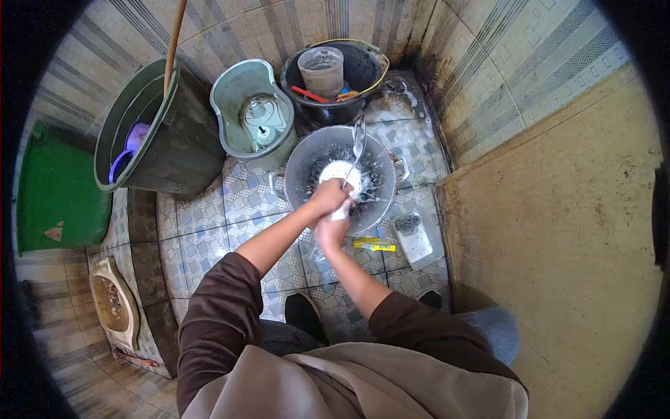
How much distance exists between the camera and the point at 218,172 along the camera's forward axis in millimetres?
683

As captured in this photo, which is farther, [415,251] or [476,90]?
[415,251]

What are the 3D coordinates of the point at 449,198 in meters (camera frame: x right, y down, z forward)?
(0.303, -0.048, 0.542)

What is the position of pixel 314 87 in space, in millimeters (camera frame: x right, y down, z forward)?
(-80, -394, 568)

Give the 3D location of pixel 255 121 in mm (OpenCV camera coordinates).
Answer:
(-315, -351, 699)

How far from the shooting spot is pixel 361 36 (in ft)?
1.762

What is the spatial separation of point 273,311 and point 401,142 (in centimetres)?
72.8

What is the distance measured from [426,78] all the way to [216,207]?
91.2 cm

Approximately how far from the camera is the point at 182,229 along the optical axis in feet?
2.240

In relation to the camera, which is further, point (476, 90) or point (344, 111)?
point (344, 111)

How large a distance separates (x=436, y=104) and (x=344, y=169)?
0.416 meters

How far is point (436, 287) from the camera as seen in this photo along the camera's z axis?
25.41 inches

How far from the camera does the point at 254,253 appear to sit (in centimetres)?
31.5

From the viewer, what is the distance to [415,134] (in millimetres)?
701

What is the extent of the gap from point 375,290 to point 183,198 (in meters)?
0.804

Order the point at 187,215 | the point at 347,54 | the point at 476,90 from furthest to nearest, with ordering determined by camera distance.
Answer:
the point at 187,215 → the point at 347,54 → the point at 476,90

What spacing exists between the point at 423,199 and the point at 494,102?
1.289ft

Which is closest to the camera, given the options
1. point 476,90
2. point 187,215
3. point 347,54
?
point 476,90

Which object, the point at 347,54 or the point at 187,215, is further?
the point at 187,215

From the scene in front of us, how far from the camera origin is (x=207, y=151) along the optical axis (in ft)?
1.971

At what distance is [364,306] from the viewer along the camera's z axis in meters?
0.368

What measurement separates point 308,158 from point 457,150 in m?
0.483

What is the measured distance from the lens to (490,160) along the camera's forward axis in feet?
1.084
